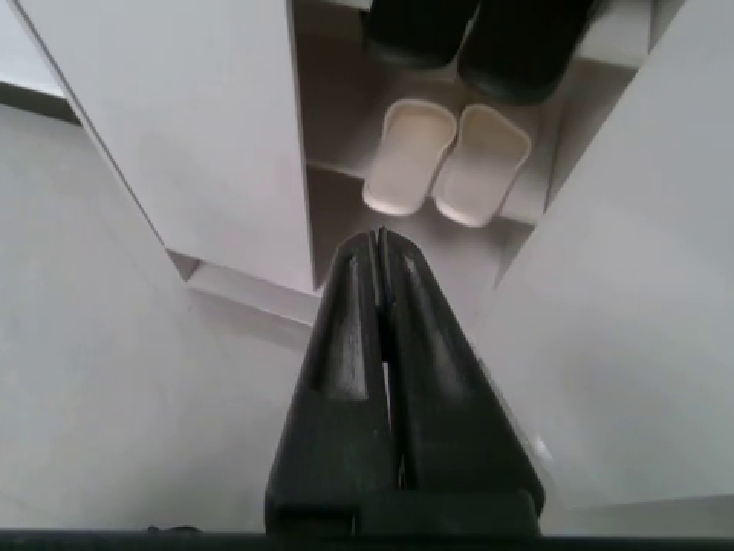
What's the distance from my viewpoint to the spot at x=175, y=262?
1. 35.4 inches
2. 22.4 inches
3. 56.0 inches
1
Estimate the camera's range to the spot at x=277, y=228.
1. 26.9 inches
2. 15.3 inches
1
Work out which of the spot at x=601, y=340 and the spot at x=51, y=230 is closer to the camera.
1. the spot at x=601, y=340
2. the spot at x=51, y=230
1
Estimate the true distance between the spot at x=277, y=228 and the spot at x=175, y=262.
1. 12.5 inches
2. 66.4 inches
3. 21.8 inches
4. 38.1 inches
1
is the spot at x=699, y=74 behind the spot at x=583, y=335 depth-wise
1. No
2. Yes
1
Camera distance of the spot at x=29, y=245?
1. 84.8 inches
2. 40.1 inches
2
